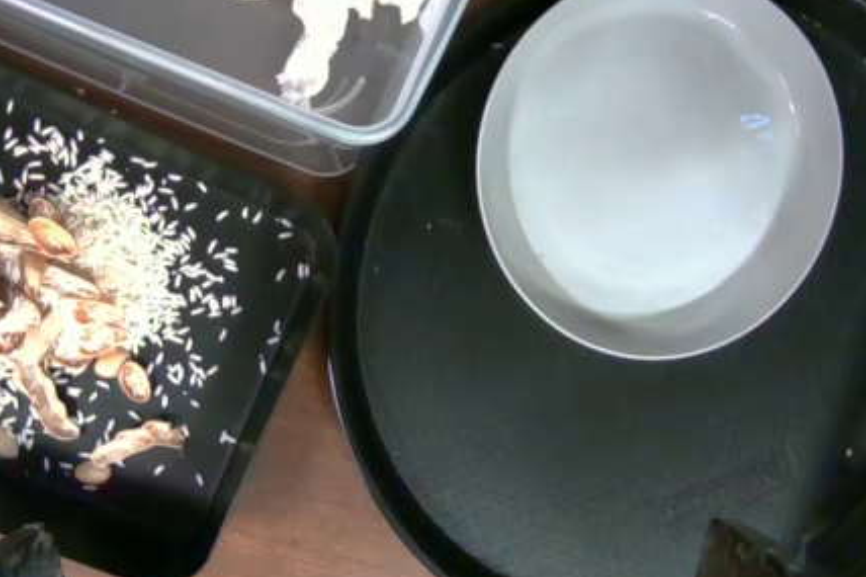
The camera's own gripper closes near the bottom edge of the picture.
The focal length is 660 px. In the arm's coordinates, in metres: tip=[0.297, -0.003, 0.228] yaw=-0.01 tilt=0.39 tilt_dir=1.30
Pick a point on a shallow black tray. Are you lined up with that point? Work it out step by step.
Shallow black tray: at (134, 527)
Spot straight below the gripper: (337, 357)
Offset right in the picture ≈ -0.100 m
Offset up in the picture ≈ -0.085 m
Picture right, in the arm's axes = (cos(yaw), sin(yaw)) = (cos(-0.01), sin(-0.01)) = (1.000, -0.010)
Picture up, in the arm's axes = (-sin(yaw), cos(yaw)) = (0.010, 1.000)
Move = offset right * picture right + offset up * picture up = -0.100 * (1.000, -0.010) + (-0.085) * (0.010, 1.000) = (-0.101, -0.084) m
Goal = tip + move = (0.297, -0.003) + (-0.101, -0.084) = (0.196, -0.087) m
Length of the move = sqrt((-0.101)^2 + (-0.084)^2) = 0.131 m
Lined up (within 0.02 m)? 0.131 >= 0.02, so no
